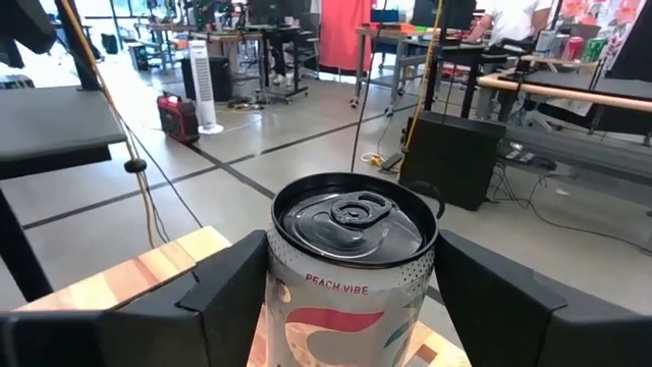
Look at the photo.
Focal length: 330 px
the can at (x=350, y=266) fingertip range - 1.9 cm
